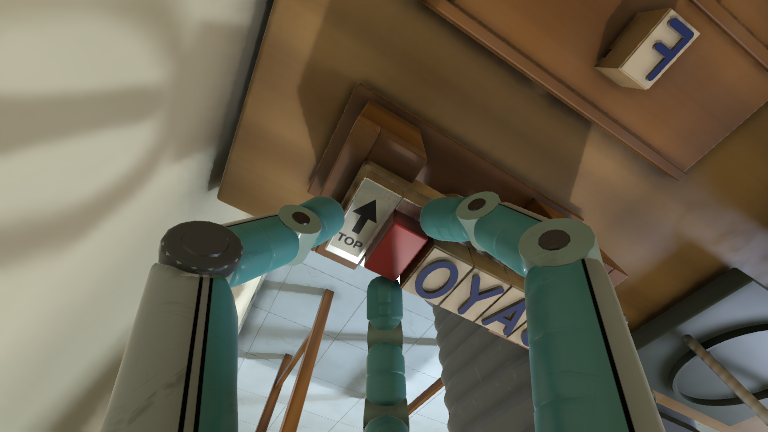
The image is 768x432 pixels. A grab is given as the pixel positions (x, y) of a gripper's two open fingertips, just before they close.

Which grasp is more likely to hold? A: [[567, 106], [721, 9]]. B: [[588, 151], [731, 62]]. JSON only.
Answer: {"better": "A", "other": "misses"}

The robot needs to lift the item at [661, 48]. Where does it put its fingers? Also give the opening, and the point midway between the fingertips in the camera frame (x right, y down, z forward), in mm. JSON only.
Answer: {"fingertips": [[595, 86], [678, 11]], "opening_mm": 47, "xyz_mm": [140, -92, 161]}

